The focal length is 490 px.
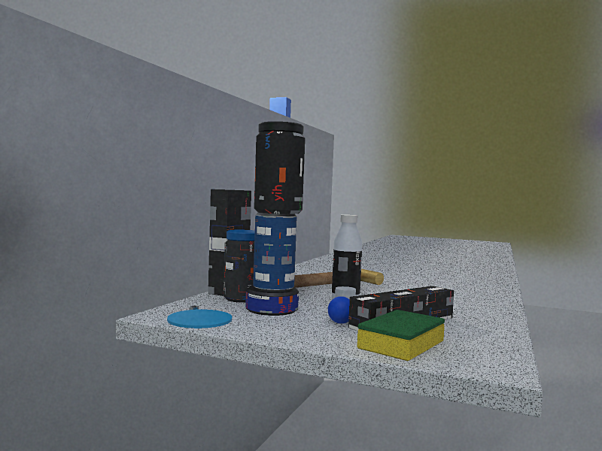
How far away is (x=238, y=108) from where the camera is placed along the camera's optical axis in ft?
5.34

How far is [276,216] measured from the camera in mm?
754

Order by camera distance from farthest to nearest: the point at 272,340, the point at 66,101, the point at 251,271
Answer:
the point at 66,101
the point at 251,271
the point at 272,340

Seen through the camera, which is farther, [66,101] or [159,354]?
[159,354]

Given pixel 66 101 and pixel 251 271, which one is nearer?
pixel 251 271

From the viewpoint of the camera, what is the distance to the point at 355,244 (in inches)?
33.72

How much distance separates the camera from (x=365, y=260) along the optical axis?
4.741ft

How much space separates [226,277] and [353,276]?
22.0 cm

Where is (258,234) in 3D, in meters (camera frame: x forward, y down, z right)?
(0.767, 0.013, -0.066)

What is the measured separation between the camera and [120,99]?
112.6 cm

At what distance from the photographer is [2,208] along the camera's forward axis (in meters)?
0.88

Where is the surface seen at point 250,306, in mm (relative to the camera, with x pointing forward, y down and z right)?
(767, 126, -78)

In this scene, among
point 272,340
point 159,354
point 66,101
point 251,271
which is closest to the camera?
point 272,340

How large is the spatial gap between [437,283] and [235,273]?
50.2cm

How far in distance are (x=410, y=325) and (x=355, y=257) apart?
26.1cm

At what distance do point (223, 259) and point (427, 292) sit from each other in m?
0.36

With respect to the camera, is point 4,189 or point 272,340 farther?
point 4,189

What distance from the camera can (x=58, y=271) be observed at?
39.21 inches

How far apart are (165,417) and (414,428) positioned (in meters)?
1.21

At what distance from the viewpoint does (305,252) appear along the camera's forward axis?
2273 mm

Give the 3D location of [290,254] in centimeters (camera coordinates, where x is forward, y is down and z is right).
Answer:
(76.9, 4.5, -1.7)

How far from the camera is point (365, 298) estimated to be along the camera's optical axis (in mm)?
695
